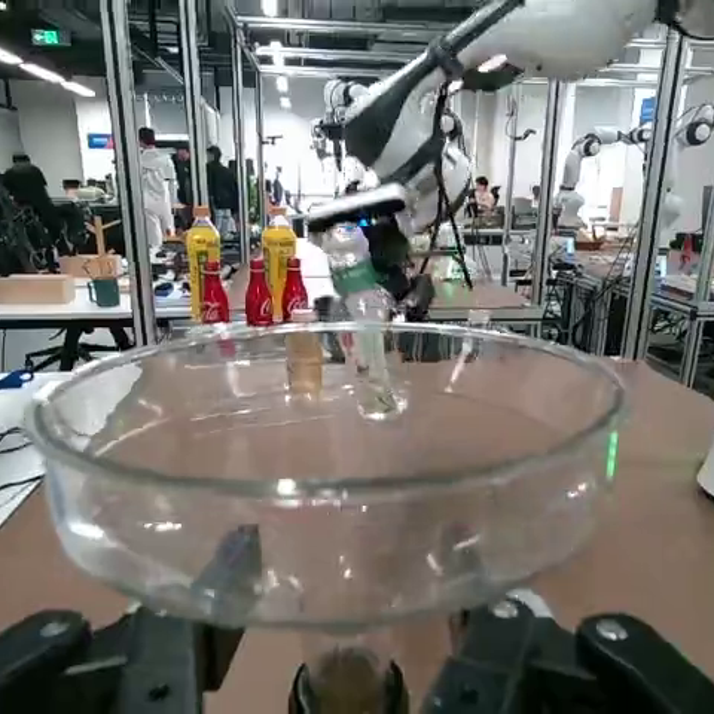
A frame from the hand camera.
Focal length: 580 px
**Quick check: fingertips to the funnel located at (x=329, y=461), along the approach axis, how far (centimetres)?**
2.6 cm

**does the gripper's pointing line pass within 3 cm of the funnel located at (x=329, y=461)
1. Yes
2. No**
1

